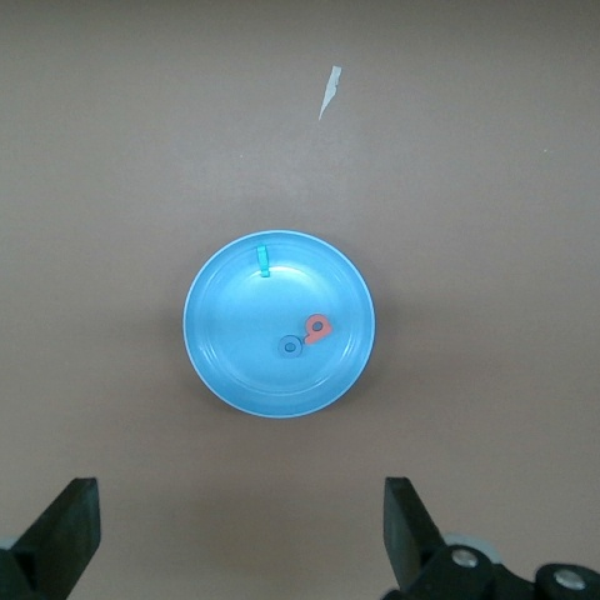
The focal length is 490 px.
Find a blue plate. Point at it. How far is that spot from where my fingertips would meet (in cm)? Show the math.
Where the fingertips would meet: pixel (243, 488), depth ≈ 16.4 cm
Blue plate: pixel (279, 318), depth ≈ 51.9 cm
Forward = object depth - fingertip depth = 51.9 - 16.4 = 35.5 cm
Right of the fingertips ≈ 1.6 cm
Down from the fingertips ≈ -4.9 cm
Distance = √(forward² + right² + down²) = √(35.5² + 1.6² + (-4.9)²) = 35.9 cm
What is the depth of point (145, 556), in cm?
56.9
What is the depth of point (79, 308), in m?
0.528
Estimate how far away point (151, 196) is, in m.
0.509
